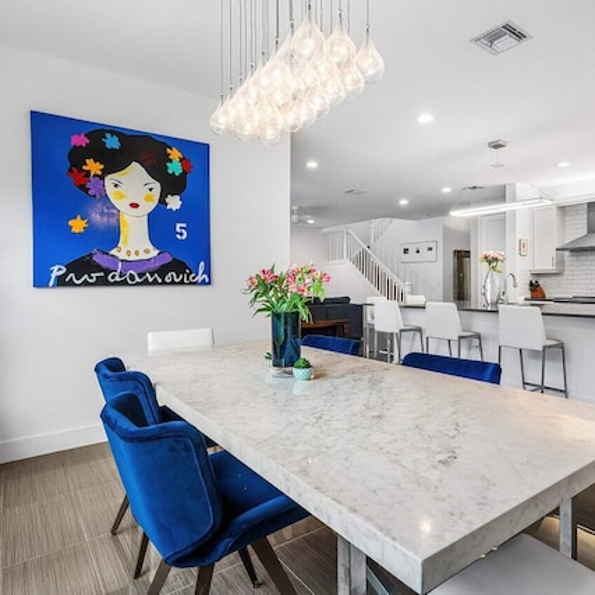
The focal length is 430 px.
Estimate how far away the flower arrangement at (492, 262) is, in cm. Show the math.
Edges: (479, 259), (506, 259)
Actual span ≈ 28.8 cm
Span in the image = 506 − 479 = 27 px
Distance from the camera = focal length × actual span / span in the image = 430 × 28.8 / 27 = 458.7 cm
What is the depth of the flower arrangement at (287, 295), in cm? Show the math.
Edges: (244, 291), (325, 291)
Actual span ≈ 35.0 cm
Span in the image = 325 − 244 = 81 px
Distance from the camera = focal length × actual span / span in the image = 430 × 35.0 / 81 = 185.8 cm
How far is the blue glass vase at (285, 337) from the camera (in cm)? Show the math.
Edges: (286, 312), (285, 368)
Actual span ≈ 24.6 cm
Span in the image = √((286 − 285)² + (368 − 312)²) = 56 px
Distance from the camera = focal length × actual span / span in the image = 430 × 24.6 / 56 = 188.9 cm
